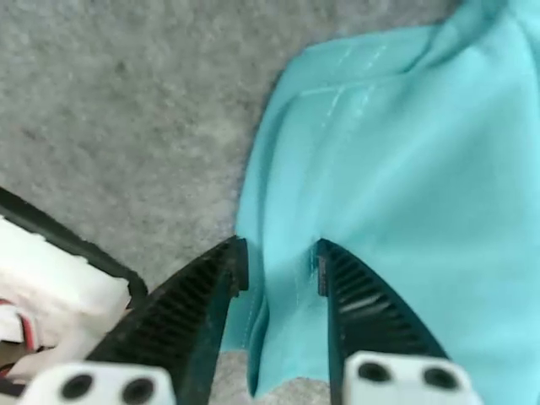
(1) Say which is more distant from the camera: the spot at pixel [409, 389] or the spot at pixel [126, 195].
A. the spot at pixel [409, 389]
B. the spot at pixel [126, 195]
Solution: B.
